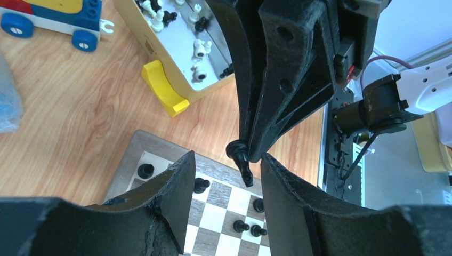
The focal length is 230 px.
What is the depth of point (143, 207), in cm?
6.4
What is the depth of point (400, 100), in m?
0.356
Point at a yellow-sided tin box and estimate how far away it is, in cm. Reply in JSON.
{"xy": [139, 32], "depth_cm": 31.8}
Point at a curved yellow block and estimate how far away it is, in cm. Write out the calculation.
Location: (164, 88)
Edges: (147, 63), (181, 111)
Span in the image = √((181 − 147)² + (111 − 63)²) = 59 px
Physical span ≈ 7.8 cm
Distance from the camera = focal length × physical span / span in the image = 230 × 7.8 / 59 = 30.4 cm
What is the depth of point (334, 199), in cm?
7.8
